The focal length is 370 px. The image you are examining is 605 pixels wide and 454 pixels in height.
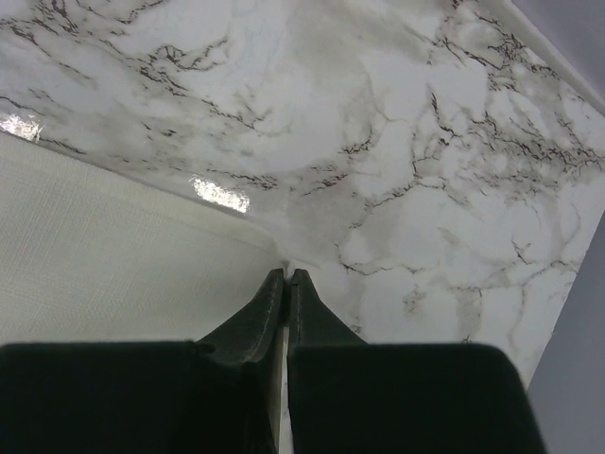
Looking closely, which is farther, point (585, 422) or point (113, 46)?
point (585, 422)

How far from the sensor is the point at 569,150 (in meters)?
0.244

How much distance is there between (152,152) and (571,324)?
1.048ft

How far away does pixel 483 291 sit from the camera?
23.8 cm

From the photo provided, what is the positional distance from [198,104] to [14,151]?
6.6 cm

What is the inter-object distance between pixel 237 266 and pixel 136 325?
1.90 inches

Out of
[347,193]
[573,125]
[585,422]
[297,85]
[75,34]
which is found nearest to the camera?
[75,34]

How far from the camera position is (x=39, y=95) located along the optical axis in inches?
4.98

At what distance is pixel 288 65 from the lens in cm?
15.9

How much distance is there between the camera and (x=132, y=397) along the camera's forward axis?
0.101 feet

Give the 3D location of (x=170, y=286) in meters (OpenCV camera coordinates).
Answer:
(-0.057, 0.024, 0.156)

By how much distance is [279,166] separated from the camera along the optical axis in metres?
0.166

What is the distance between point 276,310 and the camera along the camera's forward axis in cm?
10.0

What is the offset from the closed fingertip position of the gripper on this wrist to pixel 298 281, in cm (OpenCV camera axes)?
(0.4, -0.2, -2.2)

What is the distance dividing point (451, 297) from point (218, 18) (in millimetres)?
194

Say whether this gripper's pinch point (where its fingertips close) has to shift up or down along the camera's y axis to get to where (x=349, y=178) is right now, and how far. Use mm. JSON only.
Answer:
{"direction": "up", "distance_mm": 44}

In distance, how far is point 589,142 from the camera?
251mm

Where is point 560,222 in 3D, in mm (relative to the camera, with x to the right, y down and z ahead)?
(178, -4, 256)

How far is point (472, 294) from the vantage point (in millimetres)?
234

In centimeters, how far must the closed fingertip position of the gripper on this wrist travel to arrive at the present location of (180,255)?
4.8

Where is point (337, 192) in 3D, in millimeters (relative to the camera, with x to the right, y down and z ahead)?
(16, -18, 181)

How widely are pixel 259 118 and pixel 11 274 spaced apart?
110mm

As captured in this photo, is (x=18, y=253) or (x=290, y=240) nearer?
(x=18, y=253)

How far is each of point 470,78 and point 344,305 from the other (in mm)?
140

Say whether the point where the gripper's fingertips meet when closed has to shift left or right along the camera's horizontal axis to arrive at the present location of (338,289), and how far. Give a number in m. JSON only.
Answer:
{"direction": "right", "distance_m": 0.024}

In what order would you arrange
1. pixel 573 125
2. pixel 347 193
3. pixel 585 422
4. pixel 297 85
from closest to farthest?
pixel 297 85
pixel 347 193
pixel 573 125
pixel 585 422

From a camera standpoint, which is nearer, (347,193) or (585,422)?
(347,193)
